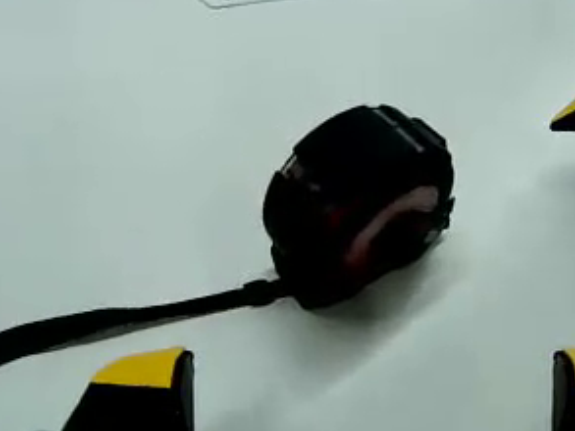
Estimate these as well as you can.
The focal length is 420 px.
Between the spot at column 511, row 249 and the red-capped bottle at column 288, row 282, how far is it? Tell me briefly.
I can't tell, because I don't see any red-capped bottle.
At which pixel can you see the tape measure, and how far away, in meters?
column 356, row 200, 0.151 m
